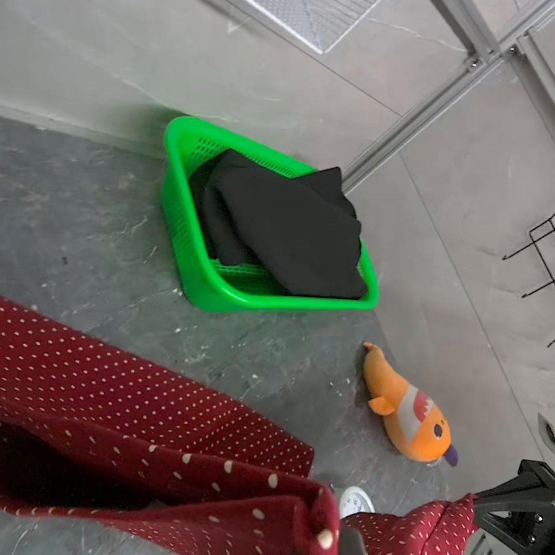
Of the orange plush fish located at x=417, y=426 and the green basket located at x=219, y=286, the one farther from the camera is the orange plush fish.
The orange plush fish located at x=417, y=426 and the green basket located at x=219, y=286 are 40.0 centimeters apart.
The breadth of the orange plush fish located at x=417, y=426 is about 8.3 centimeters.
